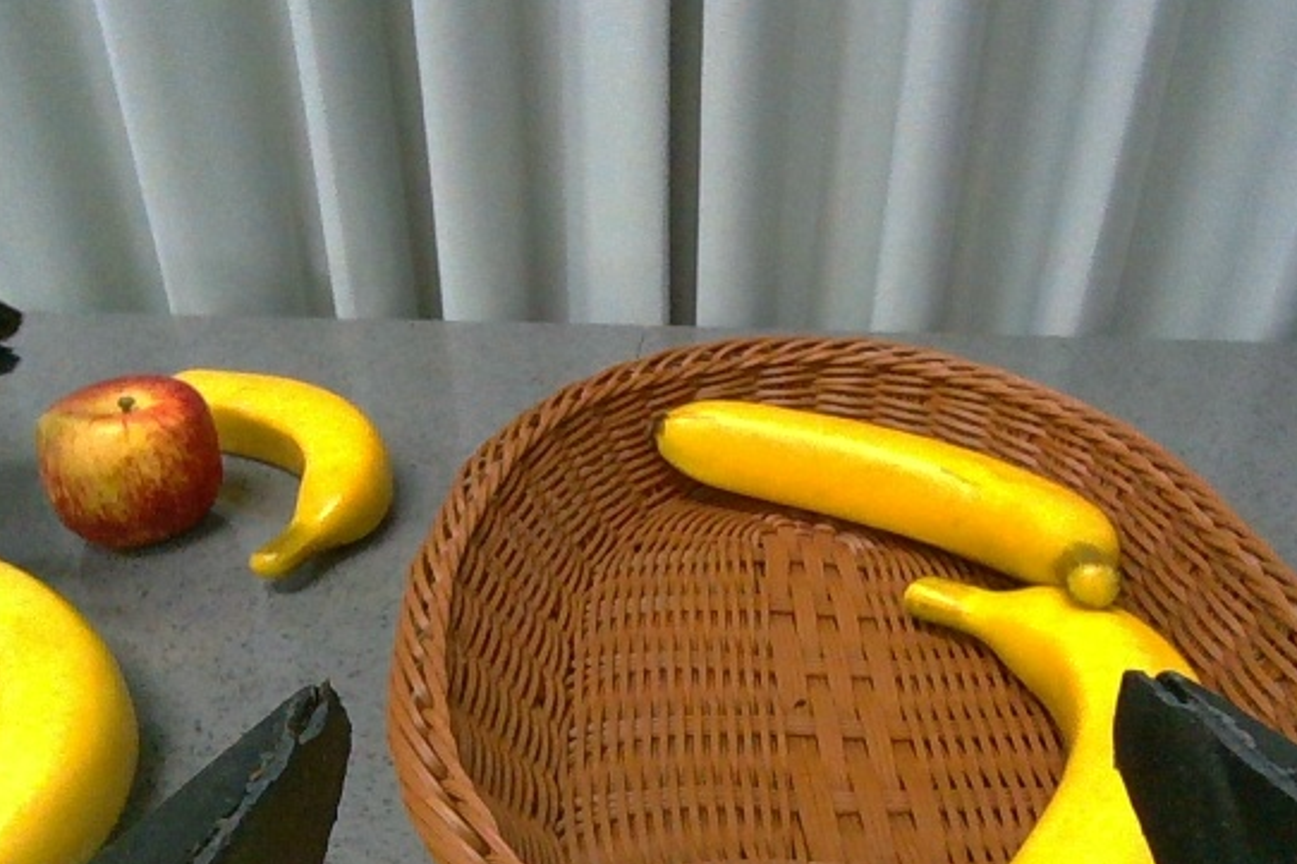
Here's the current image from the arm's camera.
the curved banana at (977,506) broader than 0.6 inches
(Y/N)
Y
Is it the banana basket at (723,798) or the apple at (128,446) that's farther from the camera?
the apple
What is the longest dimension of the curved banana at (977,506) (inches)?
7.0 inches
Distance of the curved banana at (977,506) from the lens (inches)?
13.5 inches
